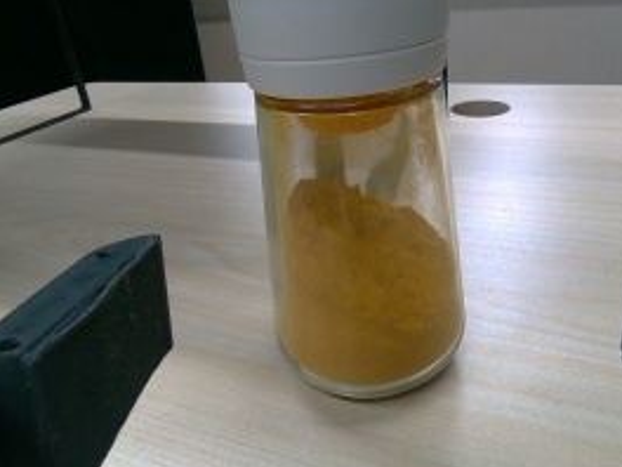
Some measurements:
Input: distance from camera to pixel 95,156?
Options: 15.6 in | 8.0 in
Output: 15.6 in
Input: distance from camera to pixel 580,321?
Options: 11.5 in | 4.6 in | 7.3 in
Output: 7.3 in
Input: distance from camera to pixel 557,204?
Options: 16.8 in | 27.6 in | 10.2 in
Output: 10.2 in
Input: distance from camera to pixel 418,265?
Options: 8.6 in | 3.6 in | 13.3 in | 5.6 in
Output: 5.6 in
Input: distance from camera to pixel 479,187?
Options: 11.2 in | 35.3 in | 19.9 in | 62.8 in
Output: 11.2 in
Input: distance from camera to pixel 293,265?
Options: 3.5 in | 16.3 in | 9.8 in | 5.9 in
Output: 5.9 in
